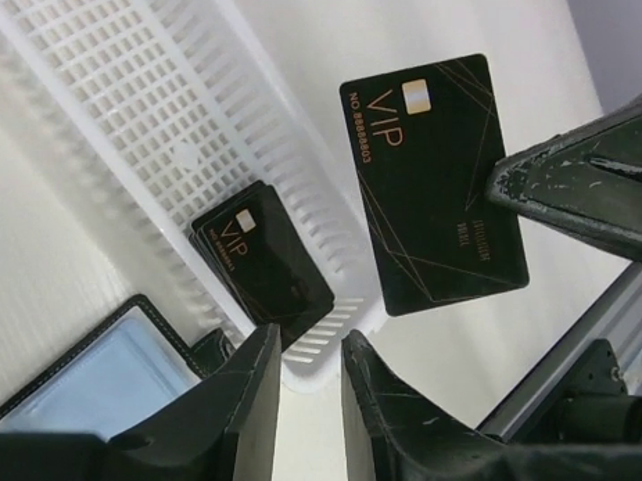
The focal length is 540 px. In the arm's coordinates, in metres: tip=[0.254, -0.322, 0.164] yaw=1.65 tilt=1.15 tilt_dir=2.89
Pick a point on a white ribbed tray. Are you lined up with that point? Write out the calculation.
White ribbed tray: pixel (128, 47)
Spot straight below the gripper: (142, 353)
Gap right in the image ≈ -0.015 m
Gap up in the image ≈ 0.160 m
Image right, in the arm's axes = (cos(yaw), sin(yaw)) = (cos(1.65), sin(1.65)) = (-0.079, 0.997)
Image up, in the arm's axes = (-sin(yaw), cos(yaw)) = (-0.997, -0.079)
Move = gap right · image right + gap up · image up = -0.015 · (-0.079, 0.997) + 0.160 · (-0.997, -0.079) = (-0.158, -0.028) m
Goal = tip + move = (0.254, -0.322) + (-0.158, -0.028) = (0.096, -0.350) m
Length of the move = √((-0.158)² + (-0.028)²) = 0.160 m
Lined up (within 0.02 m)? 0.160 ≥ 0.02, so no
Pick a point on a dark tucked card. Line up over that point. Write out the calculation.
Dark tucked card: pixel (424, 126)
Spot straight below the gripper: (142, 353)
Gap right in the image ≈ 0.050 m
Gap up in the image ≈ 0.076 m
Image right, in the arm's axes = (cos(yaw), sin(yaw)) = (cos(1.65), sin(1.65)) = (-0.079, 0.997)
Image up, in the arm's axes = (-sin(yaw), cos(yaw)) = (-0.997, -0.079)
Move = gap right · image right + gap up · image up = 0.050 · (-0.079, 0.997) + 0.076 · (-0.997, -0.079) = (-0.080, 0.044) m
Goal = tip + move = (0.254, -0.322) + (-0.080, 0.044) = (0.174, -0.278) m
Length of the move = √((-0.080)² + 0.044²) = 0.091 m
Lined up before the move (within 0.02 m)? 0.091 ≥ 0.02, so no
